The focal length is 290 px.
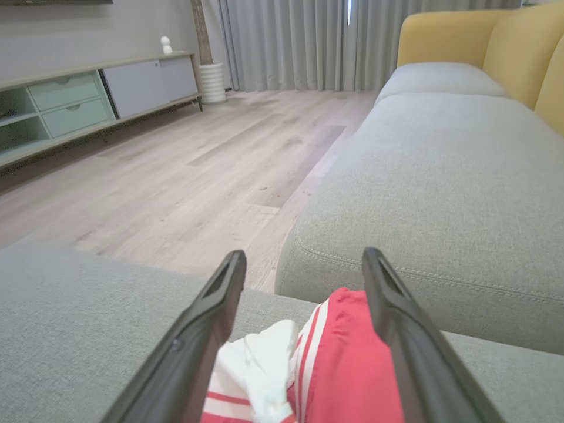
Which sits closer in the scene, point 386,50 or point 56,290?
point 56,290

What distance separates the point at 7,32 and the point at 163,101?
931 millimetres

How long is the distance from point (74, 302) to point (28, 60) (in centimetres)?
228.1

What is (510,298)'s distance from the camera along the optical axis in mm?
317

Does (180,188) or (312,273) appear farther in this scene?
(180,188)

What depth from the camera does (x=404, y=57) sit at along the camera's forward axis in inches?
86.53

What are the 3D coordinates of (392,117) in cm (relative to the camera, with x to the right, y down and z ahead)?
(33.2, -28.2, 87.1)

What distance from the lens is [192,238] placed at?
1052mm

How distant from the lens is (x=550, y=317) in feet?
0.987

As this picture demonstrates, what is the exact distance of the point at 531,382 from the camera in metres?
0.189

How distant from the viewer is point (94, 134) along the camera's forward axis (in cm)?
230.0

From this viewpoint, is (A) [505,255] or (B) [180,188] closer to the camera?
(A) [505,255]

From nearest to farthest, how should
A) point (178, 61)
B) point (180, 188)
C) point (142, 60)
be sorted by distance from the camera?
point (180, 188), point (142, 60), point (178, 61)

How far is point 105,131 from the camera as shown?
2.372m

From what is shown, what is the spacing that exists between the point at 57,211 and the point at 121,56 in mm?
1632

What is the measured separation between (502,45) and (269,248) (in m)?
1.702

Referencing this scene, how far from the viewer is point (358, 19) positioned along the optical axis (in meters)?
2.871

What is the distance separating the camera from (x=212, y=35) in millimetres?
3290

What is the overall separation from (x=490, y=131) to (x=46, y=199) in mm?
1822

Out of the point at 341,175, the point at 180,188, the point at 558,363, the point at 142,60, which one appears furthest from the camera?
the point at 142,60

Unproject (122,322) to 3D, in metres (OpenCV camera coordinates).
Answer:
(-0.150, 0.105, 0.272)

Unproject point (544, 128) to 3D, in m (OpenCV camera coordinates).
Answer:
(0.692, -0.220, 0.722)

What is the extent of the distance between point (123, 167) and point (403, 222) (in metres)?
1.732
